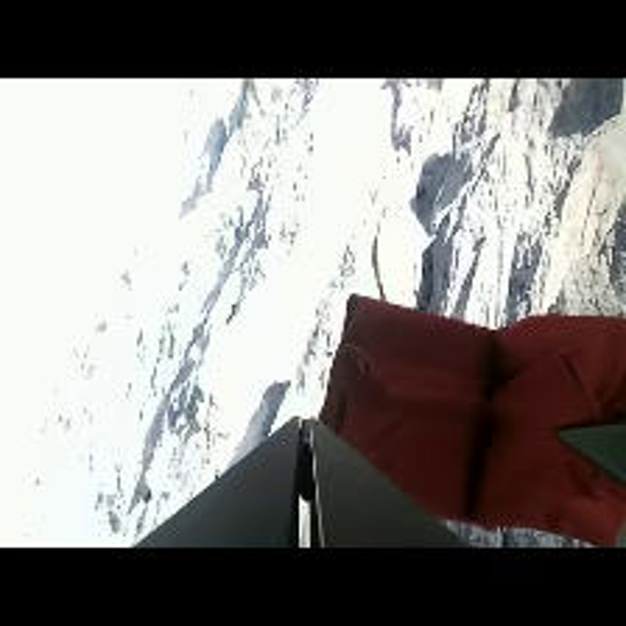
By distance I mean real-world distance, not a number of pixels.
how far is it the point at (x=378, y=104) to the point at (x=278, y=149)
It's about 4.3 inches.
50 inches — is the point at (x=278, y=149) closer than that to the camera? (Y/N)
Y
Which is the closer of the two, the point at (x=426, y=266) or the point at (x=160, y=356)?
The nearer one is the point at (x=160, y=356).
